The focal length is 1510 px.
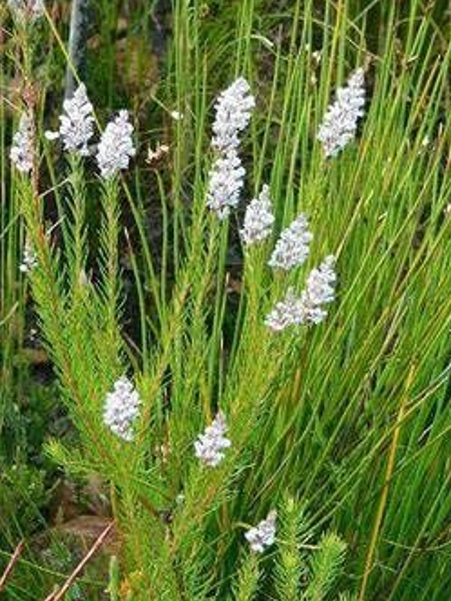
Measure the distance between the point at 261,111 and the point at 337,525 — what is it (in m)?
1.29

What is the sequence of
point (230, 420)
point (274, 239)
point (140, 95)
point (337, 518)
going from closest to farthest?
point (230, 420) → point (337, 518) → point (274, 239) → point (140, 95)

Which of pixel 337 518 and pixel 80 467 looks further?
pixel 337 518

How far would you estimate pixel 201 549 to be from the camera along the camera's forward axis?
2116mm

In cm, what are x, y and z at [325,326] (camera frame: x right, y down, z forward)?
(15, 4, 224)

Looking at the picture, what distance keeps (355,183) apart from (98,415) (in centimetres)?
71

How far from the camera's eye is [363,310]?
2286mm

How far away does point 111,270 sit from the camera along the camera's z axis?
175 centimetres

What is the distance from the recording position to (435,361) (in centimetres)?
221

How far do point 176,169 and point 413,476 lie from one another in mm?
597

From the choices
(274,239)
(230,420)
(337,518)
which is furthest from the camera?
(274,239)

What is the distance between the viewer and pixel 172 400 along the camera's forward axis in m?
1.97

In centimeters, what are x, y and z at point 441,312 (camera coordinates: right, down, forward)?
(30, 2, 211)

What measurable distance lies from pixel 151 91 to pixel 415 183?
0.89m

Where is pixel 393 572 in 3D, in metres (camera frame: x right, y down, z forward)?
(0.24, 0.39, 2.17)

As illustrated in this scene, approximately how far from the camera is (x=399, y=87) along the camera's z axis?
245 centimetres

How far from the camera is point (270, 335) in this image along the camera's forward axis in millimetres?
1655

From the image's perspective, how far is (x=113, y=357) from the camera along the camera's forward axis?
1.80 metres

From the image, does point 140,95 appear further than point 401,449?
Yes

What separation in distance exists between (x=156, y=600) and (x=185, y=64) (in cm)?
98

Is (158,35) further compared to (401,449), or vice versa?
(158,35)

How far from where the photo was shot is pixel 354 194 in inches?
91.4

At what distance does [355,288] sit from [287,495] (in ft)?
1.70
